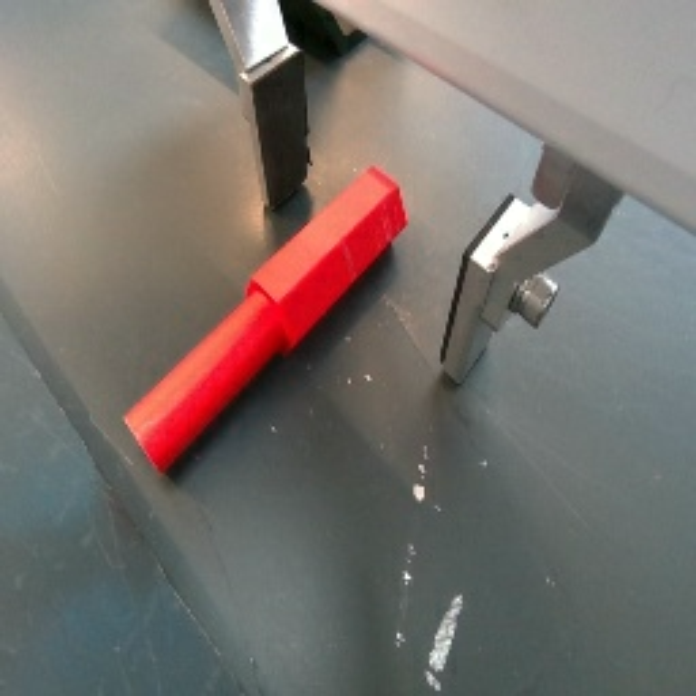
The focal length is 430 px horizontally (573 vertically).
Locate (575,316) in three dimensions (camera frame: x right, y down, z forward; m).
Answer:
(0.080, -0.008, 0.144)

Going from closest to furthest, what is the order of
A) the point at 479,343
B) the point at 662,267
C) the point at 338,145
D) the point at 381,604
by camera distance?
the point at 381,604, the point at 479,343, the point at 662,267, the point at 338,145

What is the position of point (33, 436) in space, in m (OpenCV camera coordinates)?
(-0.078, 0.017, 0.107)

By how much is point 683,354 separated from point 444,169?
0.324ft

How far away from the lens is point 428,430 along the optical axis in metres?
0.125

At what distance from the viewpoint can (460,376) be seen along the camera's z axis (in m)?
0.130

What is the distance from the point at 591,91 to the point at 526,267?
0.162 feet

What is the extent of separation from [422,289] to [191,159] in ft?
0.354

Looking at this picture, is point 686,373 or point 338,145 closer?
point 686,373

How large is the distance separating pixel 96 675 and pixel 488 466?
0.326 feet

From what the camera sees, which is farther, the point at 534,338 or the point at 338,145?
the point at 338,145

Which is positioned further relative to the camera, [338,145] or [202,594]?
[338,145]

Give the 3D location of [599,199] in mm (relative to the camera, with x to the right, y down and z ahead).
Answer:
(50, -22, 82)

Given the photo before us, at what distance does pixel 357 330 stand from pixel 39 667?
0.100 m

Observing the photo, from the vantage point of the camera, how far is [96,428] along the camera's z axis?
0.410 ft

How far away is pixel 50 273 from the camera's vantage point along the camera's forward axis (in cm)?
15.2

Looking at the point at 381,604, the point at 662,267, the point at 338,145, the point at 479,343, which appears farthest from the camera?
the point at 338,145

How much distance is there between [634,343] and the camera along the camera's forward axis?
0.140 meters

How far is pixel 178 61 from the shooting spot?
21.6 centimetres

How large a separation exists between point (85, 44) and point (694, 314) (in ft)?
0.957

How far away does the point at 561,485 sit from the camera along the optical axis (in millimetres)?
118

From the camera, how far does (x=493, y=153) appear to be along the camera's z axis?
0.184 meters

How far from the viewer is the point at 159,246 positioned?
158mm
